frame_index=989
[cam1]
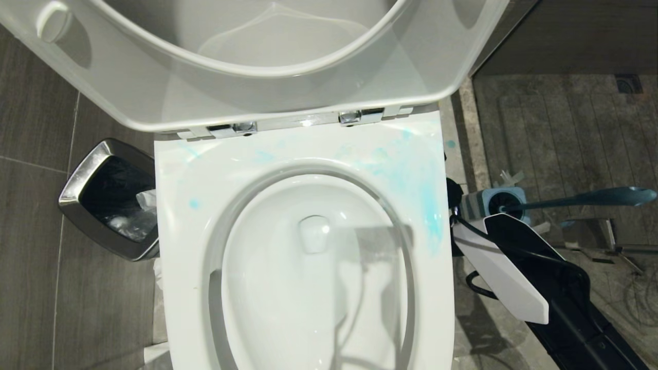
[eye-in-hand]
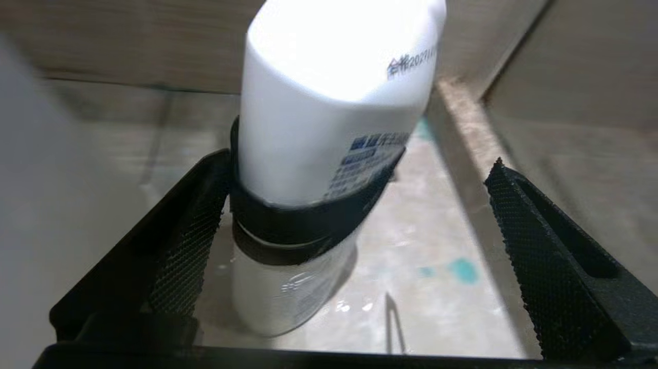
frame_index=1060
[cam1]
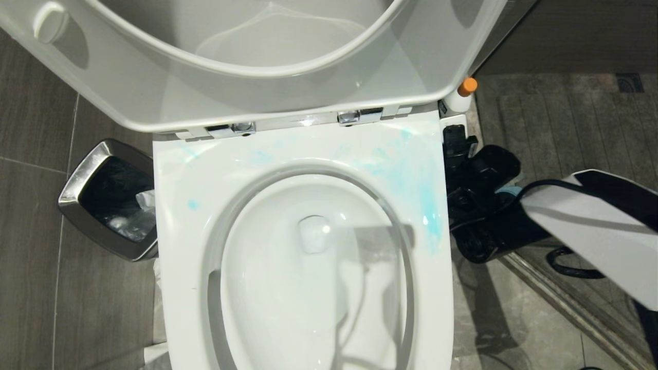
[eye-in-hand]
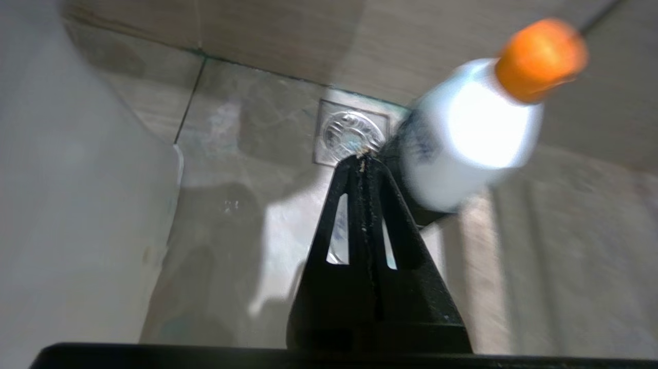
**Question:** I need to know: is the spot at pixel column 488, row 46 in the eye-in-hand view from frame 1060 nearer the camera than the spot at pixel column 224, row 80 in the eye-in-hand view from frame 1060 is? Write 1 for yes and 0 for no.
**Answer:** 1

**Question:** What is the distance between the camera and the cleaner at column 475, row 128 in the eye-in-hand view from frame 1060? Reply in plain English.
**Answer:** Looks like 174 mm.

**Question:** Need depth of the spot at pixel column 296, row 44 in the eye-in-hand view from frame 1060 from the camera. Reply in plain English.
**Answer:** It's 407 mm away.

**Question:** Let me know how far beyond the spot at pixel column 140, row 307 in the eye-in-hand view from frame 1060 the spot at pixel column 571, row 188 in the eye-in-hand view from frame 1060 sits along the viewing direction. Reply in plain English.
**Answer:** Approximately 156 mm.

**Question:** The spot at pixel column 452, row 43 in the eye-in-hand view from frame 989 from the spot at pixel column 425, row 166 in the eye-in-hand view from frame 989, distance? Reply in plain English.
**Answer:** About 139 mm, straight-line.

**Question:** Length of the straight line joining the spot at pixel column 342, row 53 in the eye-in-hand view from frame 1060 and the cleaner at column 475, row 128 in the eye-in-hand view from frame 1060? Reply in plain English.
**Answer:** I get 277 mm.

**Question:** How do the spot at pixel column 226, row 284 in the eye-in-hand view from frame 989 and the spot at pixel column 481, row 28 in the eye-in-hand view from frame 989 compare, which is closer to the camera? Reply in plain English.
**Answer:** The spot at pixel column 226, row 284 in the eye-in-hand view from frame 989, it seems.

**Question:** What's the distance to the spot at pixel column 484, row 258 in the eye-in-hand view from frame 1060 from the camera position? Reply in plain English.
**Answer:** Looks like 369 mm.

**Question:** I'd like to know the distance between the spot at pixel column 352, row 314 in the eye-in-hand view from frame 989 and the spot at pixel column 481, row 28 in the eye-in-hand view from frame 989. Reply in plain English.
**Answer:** I get 311 mm.

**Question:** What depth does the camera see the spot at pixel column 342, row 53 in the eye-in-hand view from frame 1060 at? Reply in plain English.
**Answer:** Approximately 410 mm.

